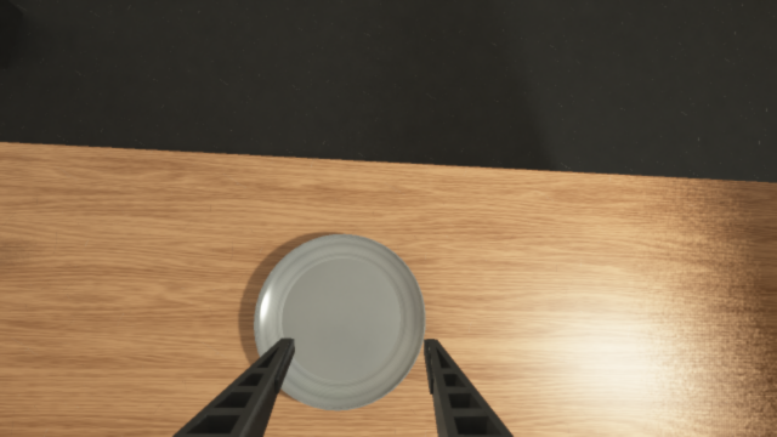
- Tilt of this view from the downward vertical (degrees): 14
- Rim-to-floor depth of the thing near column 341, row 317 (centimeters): 1.3
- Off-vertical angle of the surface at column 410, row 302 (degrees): 64
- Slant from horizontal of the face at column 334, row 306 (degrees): 0
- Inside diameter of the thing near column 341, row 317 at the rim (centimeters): 16.6
